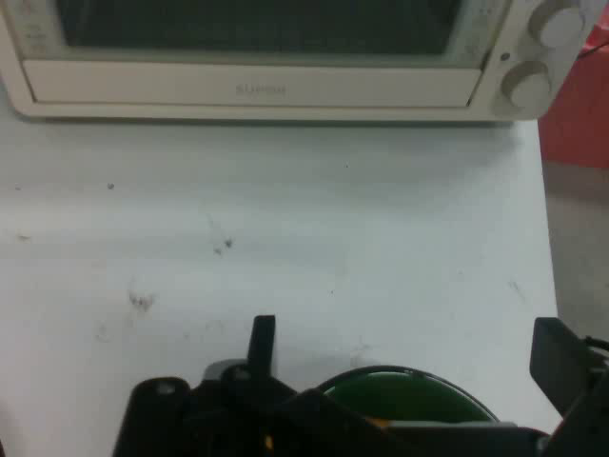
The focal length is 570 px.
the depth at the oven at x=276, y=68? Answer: ~50.0 cm
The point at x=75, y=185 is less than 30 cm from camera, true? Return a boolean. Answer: false
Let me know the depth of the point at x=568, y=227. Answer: ~145.2 cm
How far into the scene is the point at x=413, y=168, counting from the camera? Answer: ~55.0 cm
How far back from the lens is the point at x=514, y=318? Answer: ~46.5 cm
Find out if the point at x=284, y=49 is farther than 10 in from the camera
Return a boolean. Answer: true
